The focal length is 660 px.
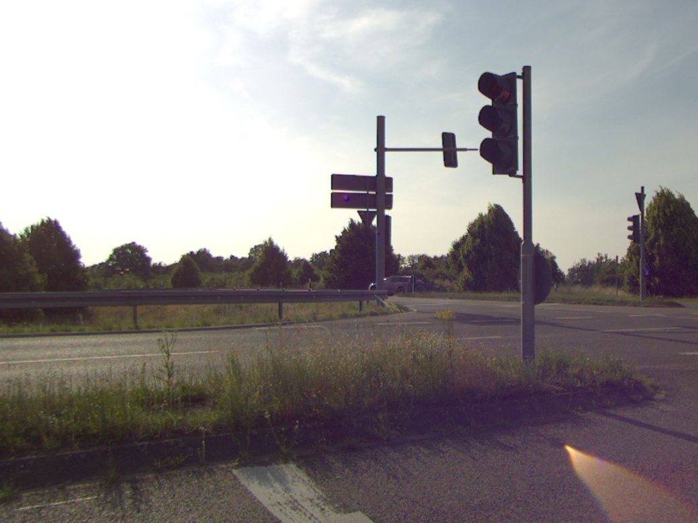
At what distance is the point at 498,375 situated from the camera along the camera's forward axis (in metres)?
6.78

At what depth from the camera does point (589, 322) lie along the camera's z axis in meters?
15.9

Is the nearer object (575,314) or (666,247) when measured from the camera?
(575,314)

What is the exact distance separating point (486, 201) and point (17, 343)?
1937 inches

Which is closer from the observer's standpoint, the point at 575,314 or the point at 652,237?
the point at 575,314

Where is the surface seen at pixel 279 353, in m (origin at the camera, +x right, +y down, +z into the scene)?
(-0.68, 0.90, 6.75)

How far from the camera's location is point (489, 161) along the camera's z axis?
7.61 meters

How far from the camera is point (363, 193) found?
2621 cm

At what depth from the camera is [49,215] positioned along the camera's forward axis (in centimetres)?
5820

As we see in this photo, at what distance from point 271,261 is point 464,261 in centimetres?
2805

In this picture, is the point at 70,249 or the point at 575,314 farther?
the point at 70,249

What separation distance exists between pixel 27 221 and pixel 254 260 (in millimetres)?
25503

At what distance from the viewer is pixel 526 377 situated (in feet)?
22.3

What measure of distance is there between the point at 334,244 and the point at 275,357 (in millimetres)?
59611

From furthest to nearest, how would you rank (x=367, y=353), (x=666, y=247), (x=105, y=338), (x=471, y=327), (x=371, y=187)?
(x=666, y=247) → (x=371, y=187) → (x=471, y=327) → (x=105, y=338) → (x=367, y=353)

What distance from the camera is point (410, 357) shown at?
672 cm

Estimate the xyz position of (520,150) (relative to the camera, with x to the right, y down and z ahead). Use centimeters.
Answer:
(206, -128, 767)

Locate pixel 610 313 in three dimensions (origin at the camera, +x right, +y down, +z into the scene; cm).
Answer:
(753, 145, 1828)

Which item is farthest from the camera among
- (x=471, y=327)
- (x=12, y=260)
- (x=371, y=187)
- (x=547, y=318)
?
(x=12, y=260)

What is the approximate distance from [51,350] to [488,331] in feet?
26.5

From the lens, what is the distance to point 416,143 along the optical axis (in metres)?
26.3

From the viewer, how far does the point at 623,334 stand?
12.9 metres

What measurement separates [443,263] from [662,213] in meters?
31.3
